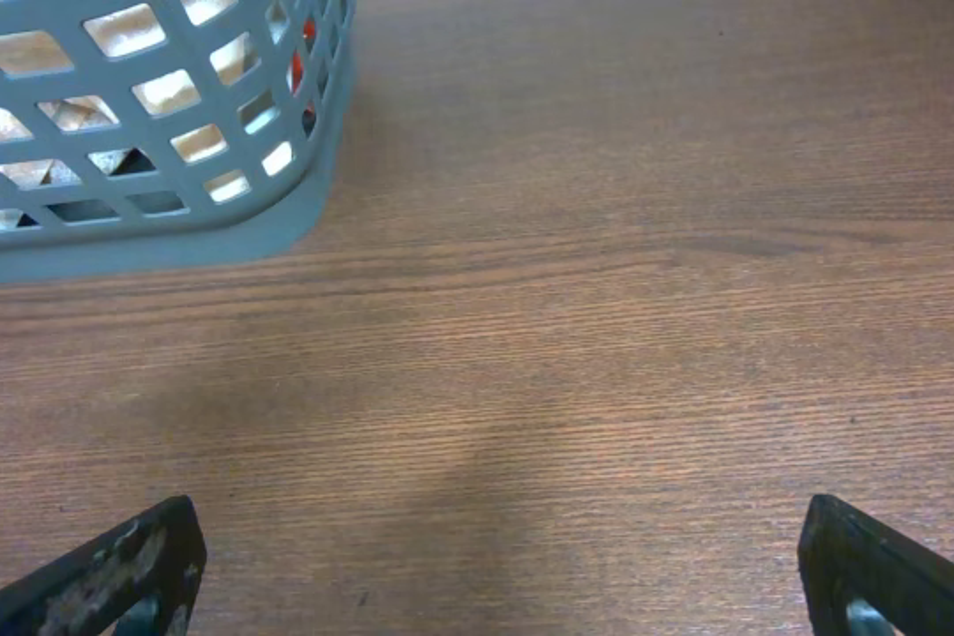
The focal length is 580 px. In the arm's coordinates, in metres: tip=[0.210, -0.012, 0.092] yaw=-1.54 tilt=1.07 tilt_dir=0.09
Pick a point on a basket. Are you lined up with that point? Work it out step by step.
Basket: at (136, 204)
Spot straight below the gripper: (539, 625)
Offset right in the image ≈ -0.174 m
Offset up in the image ≈ 0.160 m
Image right, in the arm's axes = (cos(yaw), sin(yaw)) = (cos(-1.54), sin(-1.54)) = (0.031, -1.000)
Image up, in the arm's axes = (-sin(yaw), cos(yaw)) = (1.000, 0.031)
Move = offset right × image right + offset up × image up = -0.174 × (0.031, -1.000) + 0.160 × (1.000, 0.031) = (0.155, 0.179) m
Target = tip + move = (0.210, -0.012) + (0.155, 0.179) = (0.365, 0.167) m
Length of the move = √(0.155² + 0.179²) = 0.237 m
Lined up (within 0.02 m)? 0.237 ≥ 0.02, so no
